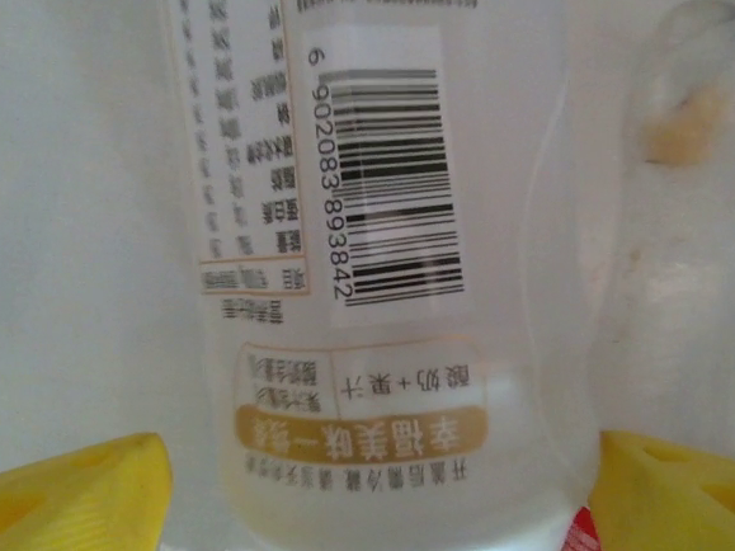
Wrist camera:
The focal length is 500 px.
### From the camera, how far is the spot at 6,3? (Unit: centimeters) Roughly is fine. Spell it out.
eleven centimetres

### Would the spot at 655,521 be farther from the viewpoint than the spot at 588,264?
no

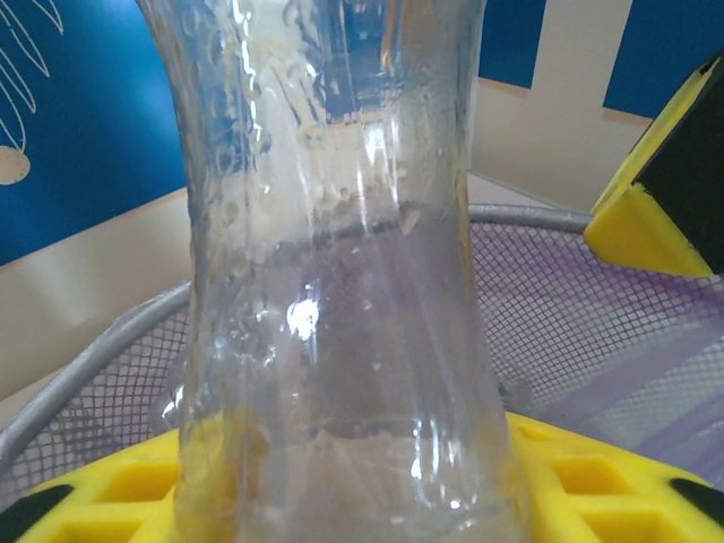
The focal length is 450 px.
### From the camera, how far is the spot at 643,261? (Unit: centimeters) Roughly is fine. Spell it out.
fourteen centimetres

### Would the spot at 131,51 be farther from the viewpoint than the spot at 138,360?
yes

